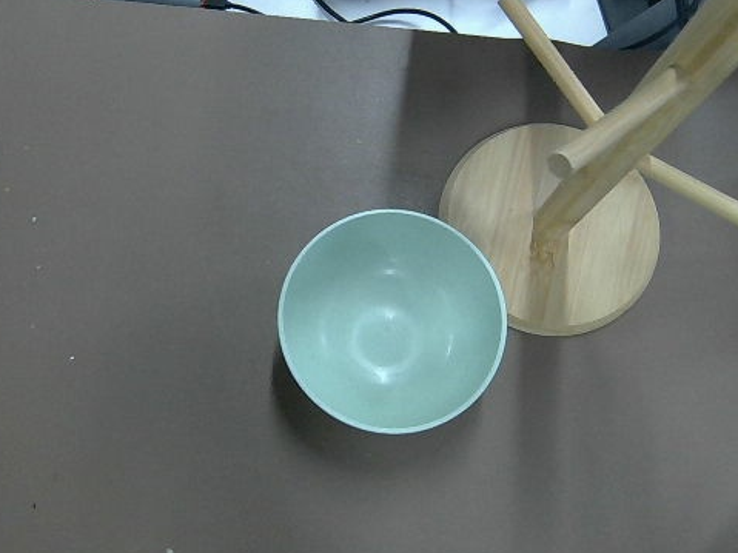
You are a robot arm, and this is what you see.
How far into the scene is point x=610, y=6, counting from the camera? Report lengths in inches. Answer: 26.0 in
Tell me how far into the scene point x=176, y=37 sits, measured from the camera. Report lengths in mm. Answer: 525 mm
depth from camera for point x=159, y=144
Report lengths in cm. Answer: 50.3 cm
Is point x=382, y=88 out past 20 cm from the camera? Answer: yes
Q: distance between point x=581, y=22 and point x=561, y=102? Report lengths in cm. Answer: 18.1 cm
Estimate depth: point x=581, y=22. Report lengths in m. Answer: 0.661 m
